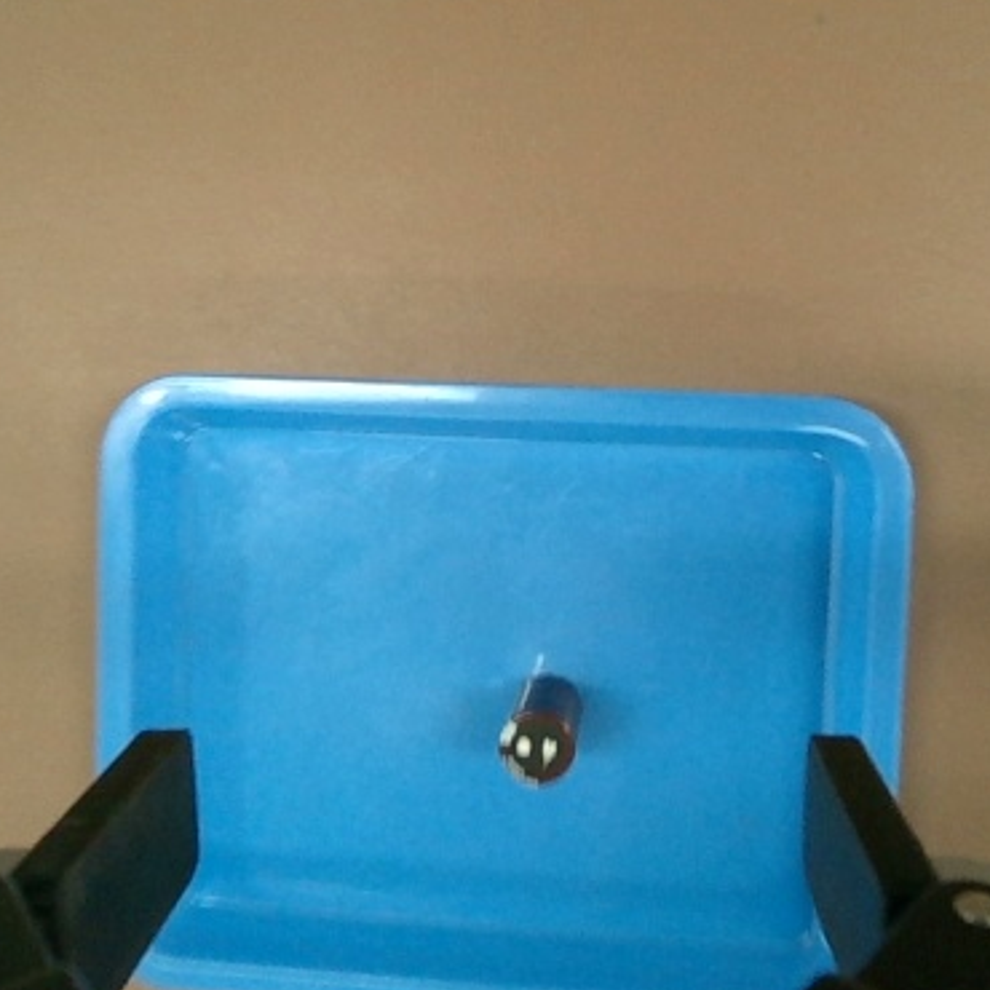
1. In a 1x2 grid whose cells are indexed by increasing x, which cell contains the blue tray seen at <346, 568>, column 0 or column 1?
Column 0.
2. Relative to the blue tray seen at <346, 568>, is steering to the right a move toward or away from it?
Away from.
